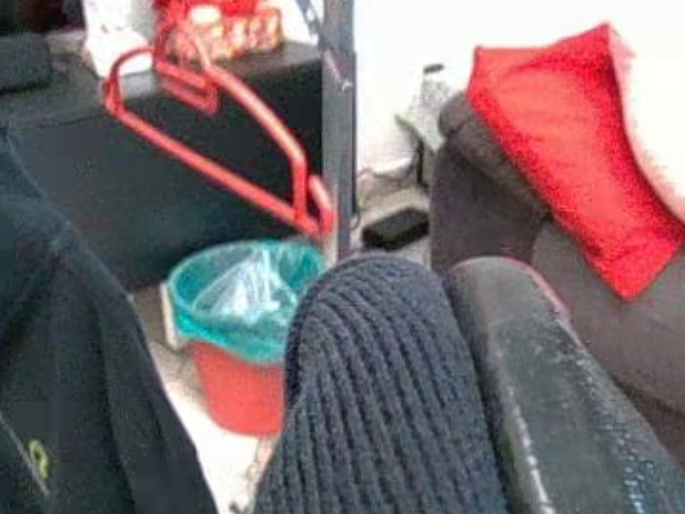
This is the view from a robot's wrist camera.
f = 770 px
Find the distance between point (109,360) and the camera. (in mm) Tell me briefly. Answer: The range from the camera to point (109,360) is 380 mm.
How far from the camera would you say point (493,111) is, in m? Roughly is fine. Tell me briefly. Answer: The distance between the lens and point (493,111) is 1.02 m.
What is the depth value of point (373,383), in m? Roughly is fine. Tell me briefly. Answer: Looking through the camera, point (373,383) is about 0.06 m away.
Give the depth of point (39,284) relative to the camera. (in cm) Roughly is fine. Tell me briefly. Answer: Point (39,284) has a depth from the camera of 37 cm.
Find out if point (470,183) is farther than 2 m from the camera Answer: nope
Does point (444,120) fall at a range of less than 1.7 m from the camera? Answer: yep
